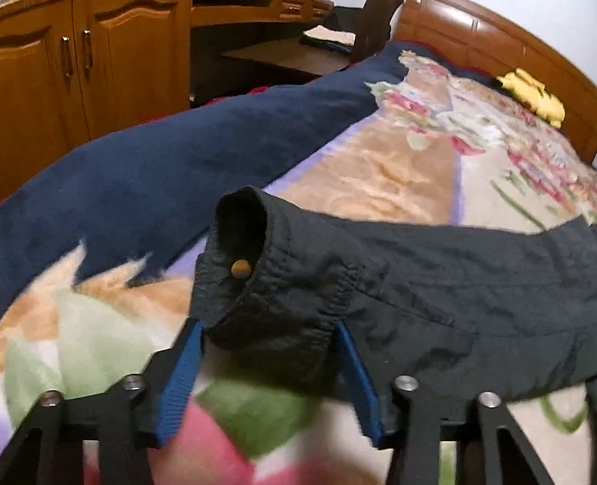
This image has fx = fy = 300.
1. Estimate how far from the lens the point at (262, 386) is. In mm, please. Tell me briefly.
It's 114 mm away.
2. Estimate how far from the lens the point at (391, 107) is. In mm, please. Tell me briefly.
It's 443 mm away.
3. Estimate how far from the lens the point at (322, 403) is. In mm, please. Tell me briefly.
It's 114 mm away.
4. Estimate how far from the lens the point at (32, 369) is. In mm, please. Tell me briefly.
It's 83 mm away.
5. Estimate how far from the lens the point at (446, 139) is. In mm, please. Tell me briefly.
It's 392 mm away.
